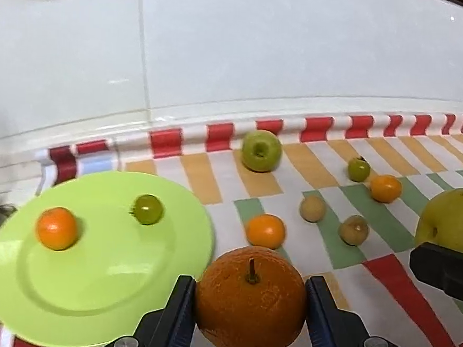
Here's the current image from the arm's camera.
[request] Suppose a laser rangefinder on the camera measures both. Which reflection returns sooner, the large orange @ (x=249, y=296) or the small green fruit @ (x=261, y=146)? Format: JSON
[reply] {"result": "the large orange"}
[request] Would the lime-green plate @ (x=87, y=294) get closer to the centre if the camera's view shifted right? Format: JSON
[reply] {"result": "no"}
